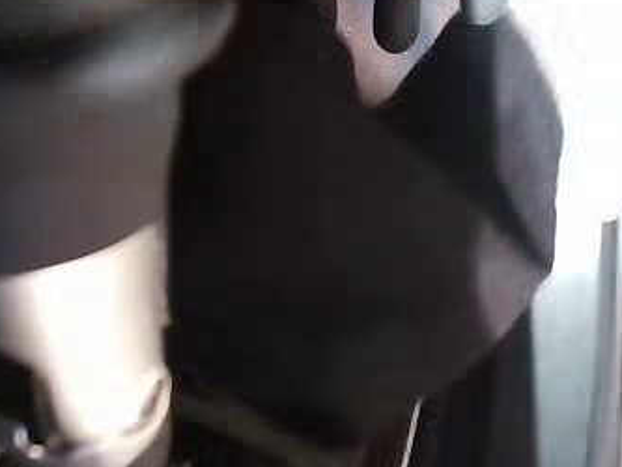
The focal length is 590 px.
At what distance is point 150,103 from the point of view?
6.1cm

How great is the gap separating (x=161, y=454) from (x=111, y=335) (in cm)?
3.0

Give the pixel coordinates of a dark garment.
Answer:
[348, 212]

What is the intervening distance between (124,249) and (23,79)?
26 millimetres

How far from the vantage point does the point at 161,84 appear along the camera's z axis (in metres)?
0.061

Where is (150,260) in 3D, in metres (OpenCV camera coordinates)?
(-0.021, 0.003, 0.078)

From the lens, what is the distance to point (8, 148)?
2.21 inches

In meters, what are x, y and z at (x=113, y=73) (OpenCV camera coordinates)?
(-0.019, -0.015, 0.056)

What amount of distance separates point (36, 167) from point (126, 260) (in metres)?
0.019

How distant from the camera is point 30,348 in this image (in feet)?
0.247

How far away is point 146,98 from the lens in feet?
0.197

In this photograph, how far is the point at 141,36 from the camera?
5.6 cm

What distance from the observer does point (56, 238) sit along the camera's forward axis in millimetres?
66

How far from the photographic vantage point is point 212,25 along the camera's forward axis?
2.43 inches
